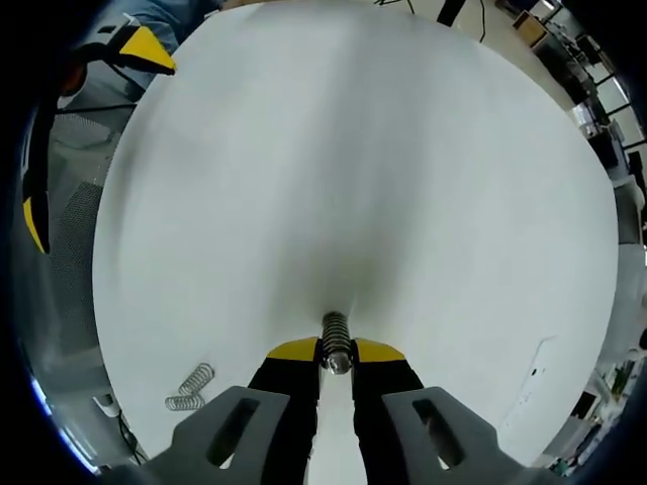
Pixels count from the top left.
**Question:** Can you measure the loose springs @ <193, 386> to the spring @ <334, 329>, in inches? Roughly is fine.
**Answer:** The distance is about 6 in.

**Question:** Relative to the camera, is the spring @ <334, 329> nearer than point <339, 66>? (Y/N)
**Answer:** Y

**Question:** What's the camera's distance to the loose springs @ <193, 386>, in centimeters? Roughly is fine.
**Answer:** About 13 cm.

